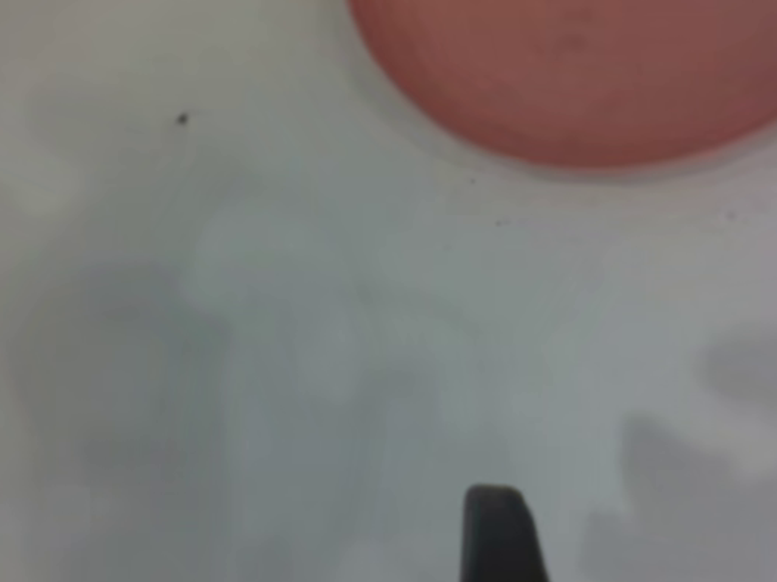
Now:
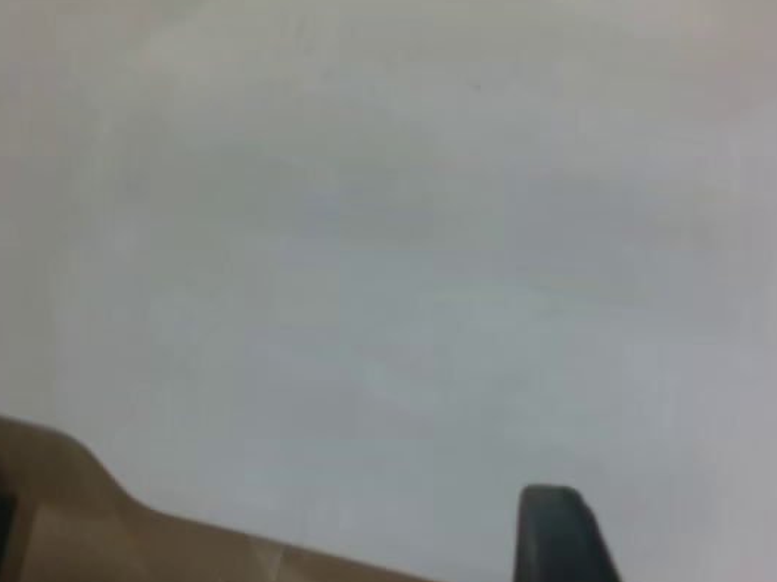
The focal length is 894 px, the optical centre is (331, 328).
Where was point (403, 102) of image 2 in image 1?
[600, 243]
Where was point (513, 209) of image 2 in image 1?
out of view
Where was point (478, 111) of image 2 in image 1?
[721, 242]
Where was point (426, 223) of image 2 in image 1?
[660, 428]
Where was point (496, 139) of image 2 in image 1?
[755, 284]
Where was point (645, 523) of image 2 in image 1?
out of view
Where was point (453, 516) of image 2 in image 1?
out of view
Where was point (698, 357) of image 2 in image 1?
out of view
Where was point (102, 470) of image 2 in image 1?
out of view
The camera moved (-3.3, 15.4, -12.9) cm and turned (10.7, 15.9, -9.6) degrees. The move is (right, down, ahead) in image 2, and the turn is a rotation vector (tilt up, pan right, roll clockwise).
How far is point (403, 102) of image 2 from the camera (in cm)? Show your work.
In image 1: (600, 243)
Lens distortion: small
Without the rotation = (600, 243) rotated by (-10.7, -15.9, 9.6) degrees = (341, 435)
Parallax in y = 435 - 102 = 333 px
Pixels from centre = 435 - 328 = 107 px
Depth = (focal length * move down - pixels from centre * move ahead) / parallax = (894 * 15.4 - 107 * (-12.9)) / 333 = (13767.6 - (-1380.3)) / 333 = 15147.9 / 333 = 45.5 cm
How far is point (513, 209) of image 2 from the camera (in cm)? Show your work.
In image 1: out of view, so can't triangulate
Depth: about 43.8 cm
